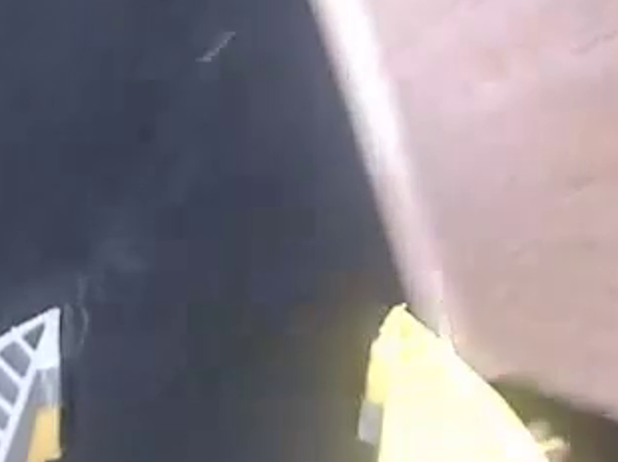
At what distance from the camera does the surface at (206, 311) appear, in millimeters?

Around 255mm

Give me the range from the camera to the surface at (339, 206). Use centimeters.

Around 26.4cm

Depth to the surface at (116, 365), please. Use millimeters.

Around 249mm

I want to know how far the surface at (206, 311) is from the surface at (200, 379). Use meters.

Around 0.019m

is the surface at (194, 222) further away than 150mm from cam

Yes

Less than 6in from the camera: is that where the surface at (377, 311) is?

No

